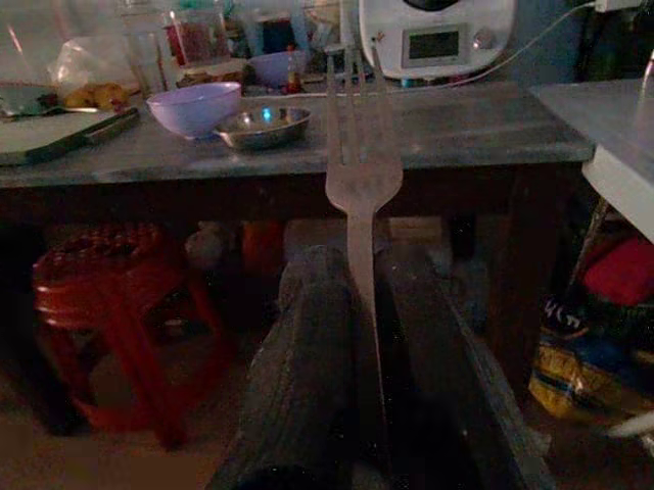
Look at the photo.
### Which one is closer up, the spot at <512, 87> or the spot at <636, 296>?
the spot at <512, 87>

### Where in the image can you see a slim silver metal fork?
<359, 168>

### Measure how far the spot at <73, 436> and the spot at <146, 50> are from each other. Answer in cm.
90.4 centimetres

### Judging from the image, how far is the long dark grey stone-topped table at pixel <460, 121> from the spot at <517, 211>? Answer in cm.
13.8 centimetres

